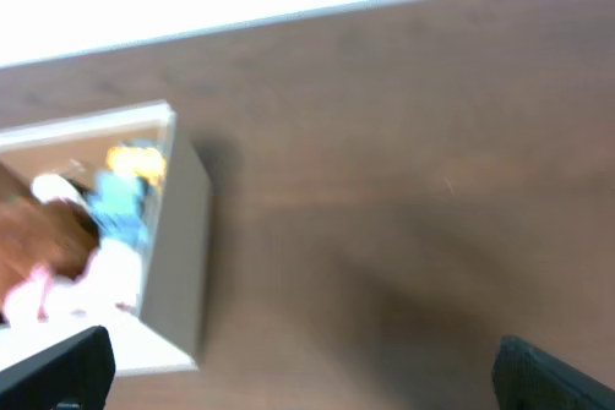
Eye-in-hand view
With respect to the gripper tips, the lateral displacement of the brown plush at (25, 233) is 21 cm left.
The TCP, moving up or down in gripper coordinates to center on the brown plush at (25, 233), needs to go 6 cm down.
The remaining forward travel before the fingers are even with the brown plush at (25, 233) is 19 cm.
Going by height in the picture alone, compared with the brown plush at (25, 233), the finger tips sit lower.
